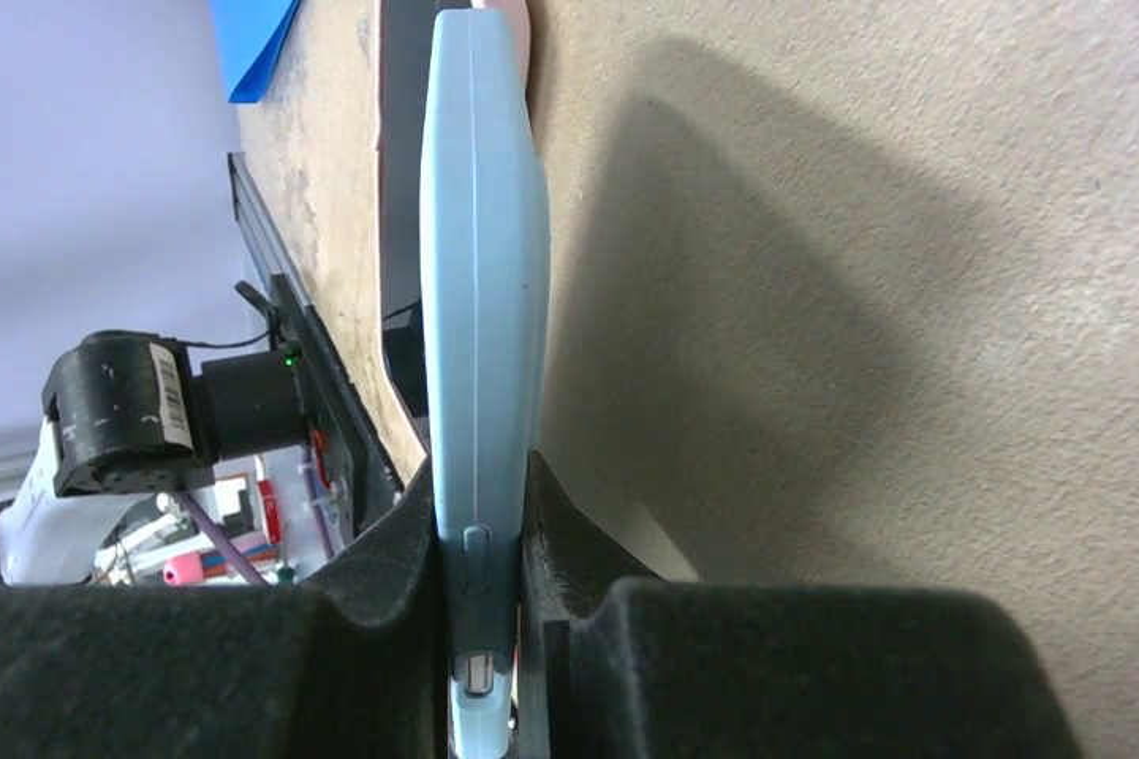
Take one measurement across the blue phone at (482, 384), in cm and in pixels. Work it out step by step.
True size ≈ 1.3 cm
Edge pixels: (427, 384), (541, 384)
Size in pixels = 541 − 427 = 114 px
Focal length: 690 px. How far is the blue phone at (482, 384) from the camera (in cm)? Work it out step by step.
Depth = focal length × true size ÷ size in pixels = 690 × 1.3 ÷ 114 = 7.9 cm
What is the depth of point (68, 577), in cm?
51.2
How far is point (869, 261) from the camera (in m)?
0.09
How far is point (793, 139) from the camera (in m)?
0.10
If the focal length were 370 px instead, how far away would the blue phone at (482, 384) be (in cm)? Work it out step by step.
Depth = focal length × true size ÷ size in pixels = 370 × 1.3 ÷ 114 = 4.2 cm
